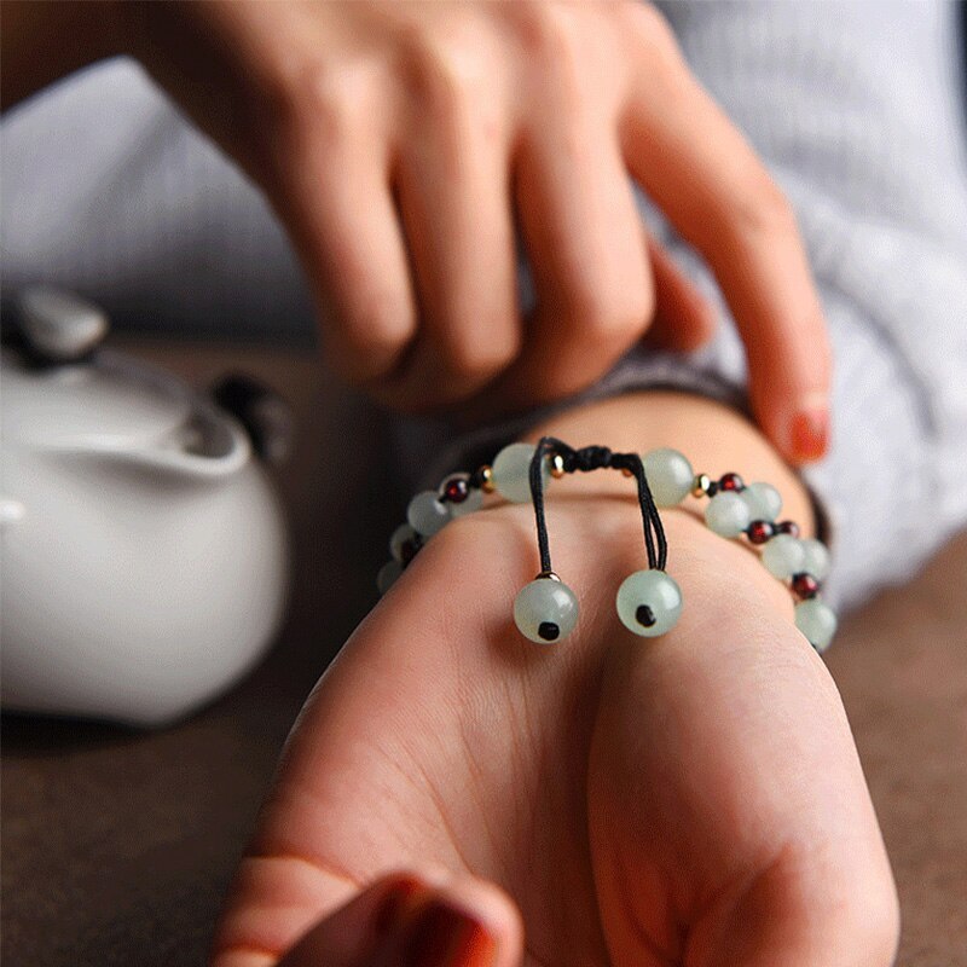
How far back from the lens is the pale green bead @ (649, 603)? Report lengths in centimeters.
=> 21 cm
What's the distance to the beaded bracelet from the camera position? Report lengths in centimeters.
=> 24 cm
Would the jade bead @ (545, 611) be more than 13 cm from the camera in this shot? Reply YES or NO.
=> YES
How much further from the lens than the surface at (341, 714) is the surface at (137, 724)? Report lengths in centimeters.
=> 6 cm
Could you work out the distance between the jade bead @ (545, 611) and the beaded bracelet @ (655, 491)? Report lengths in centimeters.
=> 4 cm
